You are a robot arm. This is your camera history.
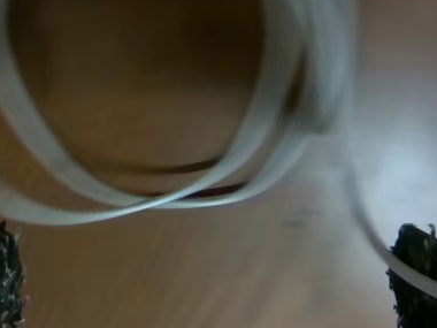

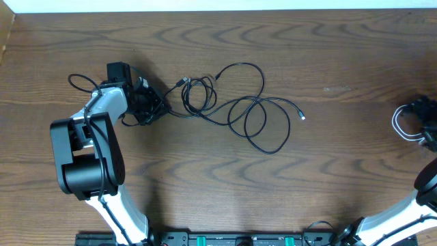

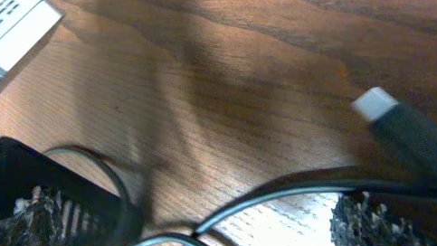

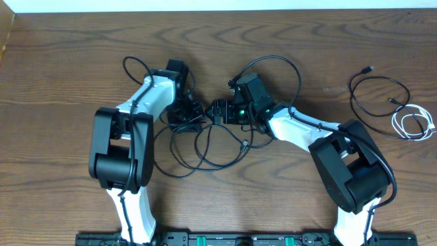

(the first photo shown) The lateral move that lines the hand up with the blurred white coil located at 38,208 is 6.6 centimeters left.
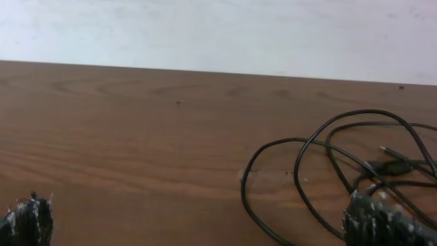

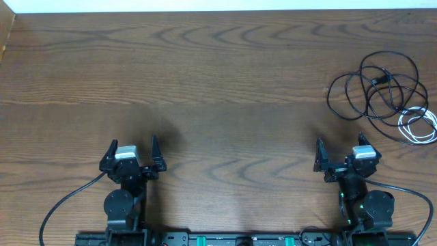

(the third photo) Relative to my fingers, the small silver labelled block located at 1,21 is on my left.
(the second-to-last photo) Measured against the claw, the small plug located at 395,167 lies right.
